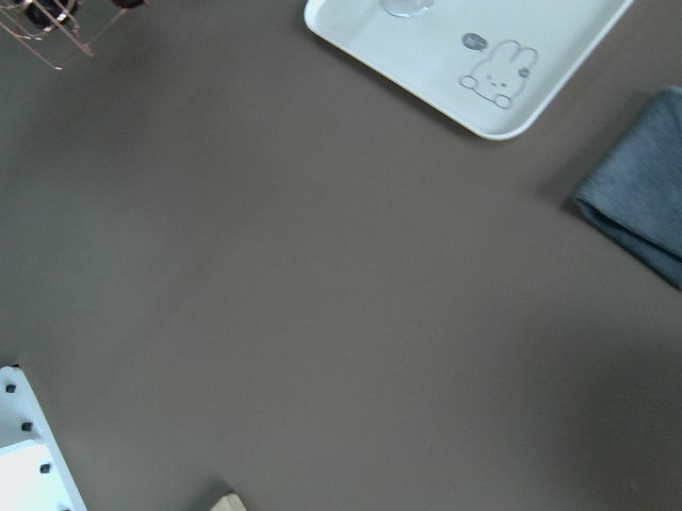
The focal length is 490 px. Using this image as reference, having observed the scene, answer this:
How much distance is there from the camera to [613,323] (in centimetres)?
38.8

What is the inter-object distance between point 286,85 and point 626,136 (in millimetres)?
361

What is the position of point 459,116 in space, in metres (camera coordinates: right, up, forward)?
(0.115, 0.135, 0.483)

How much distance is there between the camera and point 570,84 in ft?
1.470

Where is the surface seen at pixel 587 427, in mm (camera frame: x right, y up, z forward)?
(188, -133, 377)

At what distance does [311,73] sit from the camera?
22.44 inches

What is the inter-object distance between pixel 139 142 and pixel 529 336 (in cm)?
53.7

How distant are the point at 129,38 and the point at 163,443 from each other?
1.855ft

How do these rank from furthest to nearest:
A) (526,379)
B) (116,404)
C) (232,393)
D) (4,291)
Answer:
(4,291)
(116,404)
(232,393)
(526,379)

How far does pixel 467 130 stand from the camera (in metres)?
0.477

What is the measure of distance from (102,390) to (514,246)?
48.2 cm

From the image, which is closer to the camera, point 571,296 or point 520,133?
point 571,296

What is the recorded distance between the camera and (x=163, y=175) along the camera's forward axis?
62.2cm

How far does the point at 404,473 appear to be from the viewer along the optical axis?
1.382 feet

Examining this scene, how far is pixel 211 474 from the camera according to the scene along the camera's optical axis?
0.492m

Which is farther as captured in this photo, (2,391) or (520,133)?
(2,391)

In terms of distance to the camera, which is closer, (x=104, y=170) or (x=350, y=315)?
(x=350, y=315)

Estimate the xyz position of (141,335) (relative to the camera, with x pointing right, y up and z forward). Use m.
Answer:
(-0.233, -0.095, 0.572)

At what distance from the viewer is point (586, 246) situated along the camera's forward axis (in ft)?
1.346

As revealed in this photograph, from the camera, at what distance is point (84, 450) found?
562 millimetres

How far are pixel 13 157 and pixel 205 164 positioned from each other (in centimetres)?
37.9

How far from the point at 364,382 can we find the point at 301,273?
5.13 inches

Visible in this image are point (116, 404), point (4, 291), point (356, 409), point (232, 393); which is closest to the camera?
point (356, 409)
